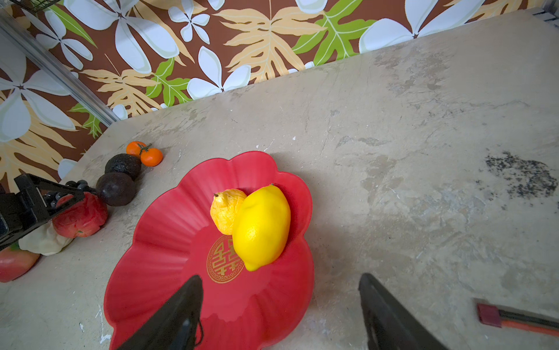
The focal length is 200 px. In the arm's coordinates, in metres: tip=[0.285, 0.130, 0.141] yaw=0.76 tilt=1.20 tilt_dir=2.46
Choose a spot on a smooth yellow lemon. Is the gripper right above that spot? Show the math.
Smooth yellow lemon: at (263, 220)
Where the gripper would land: (322, 321)
Error right in the picture ≈ -0.037 m
Error up in the picture ≈ 0.073 m
Picture right, in the arm's axes = (cos(yaw), sin(yaw)) = (cos(0.76), sin(0.76)) = (0.725, 0.689)
Picture up, in the arm's axes = (-sin(yaw), cos(yaw)) = (-0.689, 0.725)
Move = error right × picture right + error up × picture up = -0.037 × (0.725, 0.689) + 0.073 × (-0.689, 0.725) = (-0.077, 0.027) m
Goal = tip + move = (0.285, 0.130) + (-0.077, 0.027) = (0.208, 0.157) m
Distance to move = √((-0.077)² + 0.027²) = 0.082 m
Lined up (within 0.02 m)? 0.082 ≥ 0.02, so no
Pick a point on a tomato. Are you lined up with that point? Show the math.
Tomato: at (82, 219)
Where the gripper would land: (322, 321)
Error right in the picture ≈ -0.384 m
Error up in the picture ≈ 0.147 m
Picture right, in the arm's axes = (cos(yaw), sin(yaw)) = (cos(0.76), sin(0.76)) = (0.725, 0.689)
Picture up, in the arm's axes = (-sin(yaw), cos(yaw)) = (-0.689, 0.725)
Move = error right × picture right + error up × picture up = -0.384 × (0.725, 0.689) + 0.147 × (-0.689, 0.725) = (-0.380, -0.158) m
Goal = tip + move = (0.285, 0.130) + (-0.380, -0.158) = (-0.095, -0.028) m
Distance to move = √((-0.380)² + (-0.158)²) = 0.412 m
Lined up (within 0.02 m)? 0.412 ≥ 0.02, so no
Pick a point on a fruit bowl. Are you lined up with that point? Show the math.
Fruit bowl: at (255, 305)
Where the gripper would land: (322, 321)
Error right in the picture ≈ -0.067 m
Error up in the picture ≈ 0.014 m
Picture right, in the arm's axes = (cos(yaw), sin(yaw)) = (cos(0.76), sin(0.76)) = (0.725, 0.689)
Picture up, in the arm's axes = (-sin(yaw), cos(yaw)) = (-0.689, 0.725)
Move = error right × picture right + error up × picture up = -0.067 × (0.725, 0.689) + 0.014 × (-0.689, 0.725) = (-0.058, -0.036) m
Goal = tip + move = (0.285, 0.130) + (-0.058, -0.036) = (0.227, 0.094) m
Distance to move = √((-0.058)² + (-0.036)²) = 0.068 m
Lined up (within 0.02 m)? 0.068 ≥ 0.02, so no
